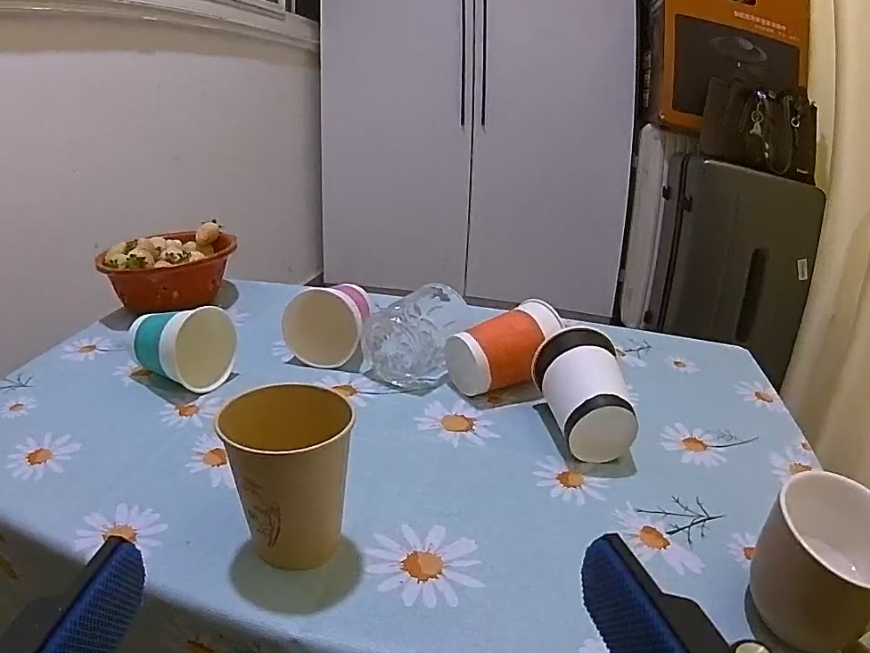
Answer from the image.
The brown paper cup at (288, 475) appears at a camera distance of 10.1 in.
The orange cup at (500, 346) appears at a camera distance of 17.4 in.
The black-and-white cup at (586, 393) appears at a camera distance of 14.3 in.
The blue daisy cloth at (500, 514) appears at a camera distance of 13.2 in.
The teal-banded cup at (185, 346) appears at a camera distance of 17.6 in.
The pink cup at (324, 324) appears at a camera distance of 19.8 in.
